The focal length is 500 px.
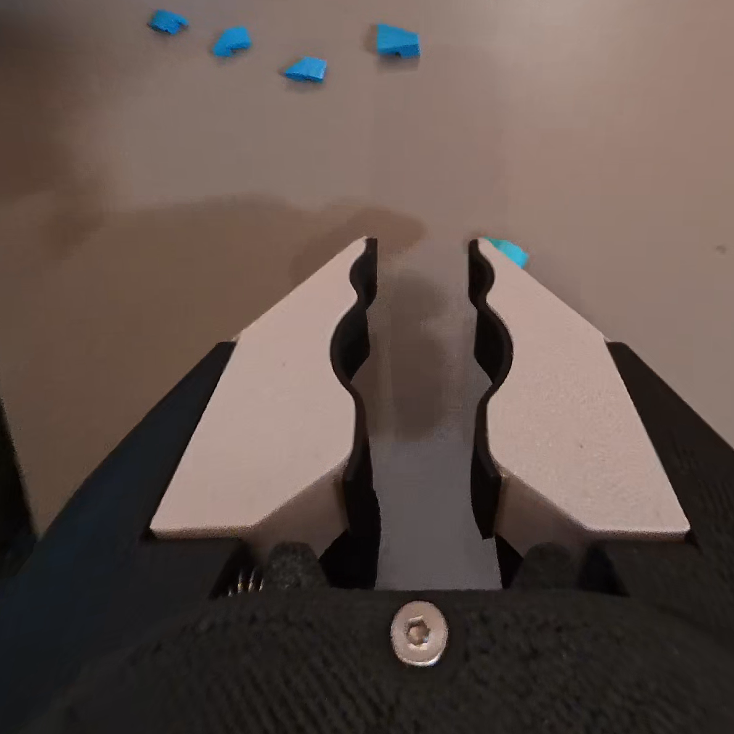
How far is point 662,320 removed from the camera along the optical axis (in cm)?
15.0

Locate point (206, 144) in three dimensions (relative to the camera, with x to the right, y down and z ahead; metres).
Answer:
(-0.063, -0.091, 0.195)

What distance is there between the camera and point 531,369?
0.086 metres

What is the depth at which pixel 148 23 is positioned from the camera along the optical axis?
0.205 meters

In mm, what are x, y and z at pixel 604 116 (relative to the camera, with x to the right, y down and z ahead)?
(85, -90, 157)

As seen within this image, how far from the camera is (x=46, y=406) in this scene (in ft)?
0.661

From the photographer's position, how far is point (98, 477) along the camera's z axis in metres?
0.078

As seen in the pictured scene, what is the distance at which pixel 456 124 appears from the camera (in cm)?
17.0

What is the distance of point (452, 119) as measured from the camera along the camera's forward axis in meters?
0.171

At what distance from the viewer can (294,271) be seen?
0.598 feet

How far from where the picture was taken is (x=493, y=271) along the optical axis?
111mm

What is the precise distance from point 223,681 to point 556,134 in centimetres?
17.5

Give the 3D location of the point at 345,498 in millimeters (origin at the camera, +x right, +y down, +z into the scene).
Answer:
(-3, 18, 77)
